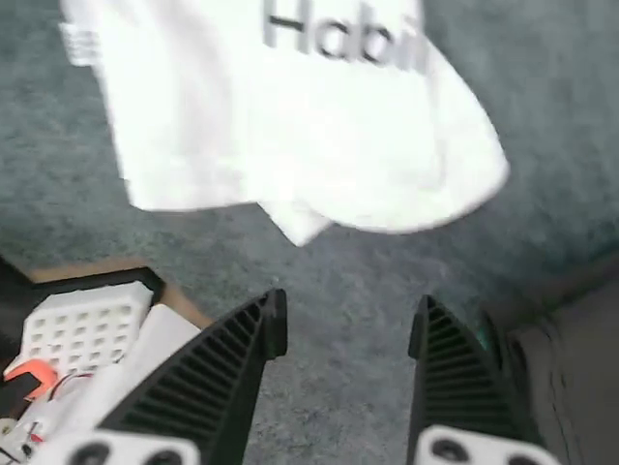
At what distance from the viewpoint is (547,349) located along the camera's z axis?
182mm

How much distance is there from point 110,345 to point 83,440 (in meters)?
0.16

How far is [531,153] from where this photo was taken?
0.20 meters

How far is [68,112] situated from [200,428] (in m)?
0.16

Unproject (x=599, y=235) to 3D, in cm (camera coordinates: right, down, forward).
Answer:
(14.0, 0.1, 21.8)

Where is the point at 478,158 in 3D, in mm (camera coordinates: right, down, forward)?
(70, -33, 191)

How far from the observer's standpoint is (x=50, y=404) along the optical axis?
0.21 metres

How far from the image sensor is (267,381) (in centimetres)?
25.1

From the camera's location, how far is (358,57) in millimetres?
179

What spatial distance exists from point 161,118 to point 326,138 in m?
0.07

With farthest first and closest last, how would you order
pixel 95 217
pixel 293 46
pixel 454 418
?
1. pixel 95 217
2. pixel 293 46
3. pixel 454 418

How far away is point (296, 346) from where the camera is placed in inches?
9.51

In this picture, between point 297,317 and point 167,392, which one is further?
point 297,317

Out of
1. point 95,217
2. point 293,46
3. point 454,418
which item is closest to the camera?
point 454,418

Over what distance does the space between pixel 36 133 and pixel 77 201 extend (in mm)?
34

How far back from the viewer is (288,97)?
0.18m

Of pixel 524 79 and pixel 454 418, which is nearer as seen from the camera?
pixel 454 418

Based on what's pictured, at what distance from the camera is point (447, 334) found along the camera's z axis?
0.361 feet

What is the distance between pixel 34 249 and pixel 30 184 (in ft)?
0.11

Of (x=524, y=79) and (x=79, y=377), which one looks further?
(x=79, y=377)

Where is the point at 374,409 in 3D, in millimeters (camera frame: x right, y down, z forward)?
(33, 105, 261)

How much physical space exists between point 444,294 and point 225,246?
0.380 ft

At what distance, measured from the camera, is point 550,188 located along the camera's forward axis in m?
0.21
